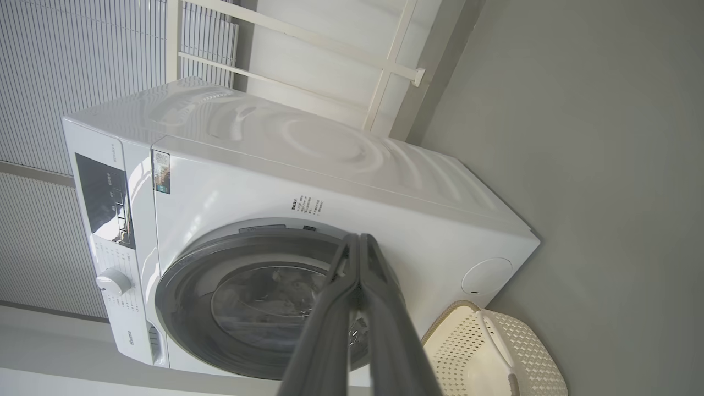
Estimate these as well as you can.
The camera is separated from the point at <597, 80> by 50 centimetres.
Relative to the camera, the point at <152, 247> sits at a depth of 45 centimetres.
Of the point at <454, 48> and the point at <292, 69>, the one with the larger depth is the point at <292, 69>.
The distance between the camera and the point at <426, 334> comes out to 61 centimetres.
